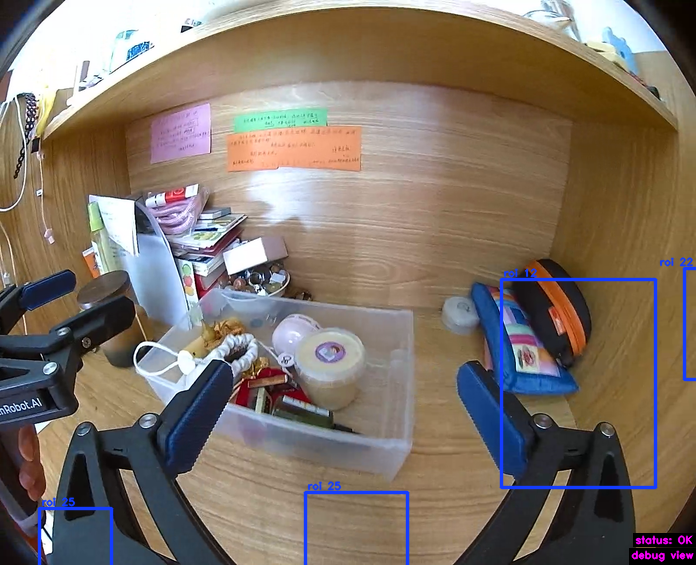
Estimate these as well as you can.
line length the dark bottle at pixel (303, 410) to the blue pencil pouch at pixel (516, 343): 9.5 inches
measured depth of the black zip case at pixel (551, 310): 9.6 inches
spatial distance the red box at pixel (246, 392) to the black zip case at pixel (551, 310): 13.8 inches
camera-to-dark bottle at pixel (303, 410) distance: 8.3 inches
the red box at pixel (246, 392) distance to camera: 9.9 inches
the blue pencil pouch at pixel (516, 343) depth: 10.2 inches
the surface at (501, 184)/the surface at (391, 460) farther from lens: the surface at (501, 184)
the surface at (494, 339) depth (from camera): 11.2 inches
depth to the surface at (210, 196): 15.5 inches
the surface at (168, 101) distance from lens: 10.9 inches
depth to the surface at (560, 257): 12.0 inches
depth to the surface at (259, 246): 13.7 inches
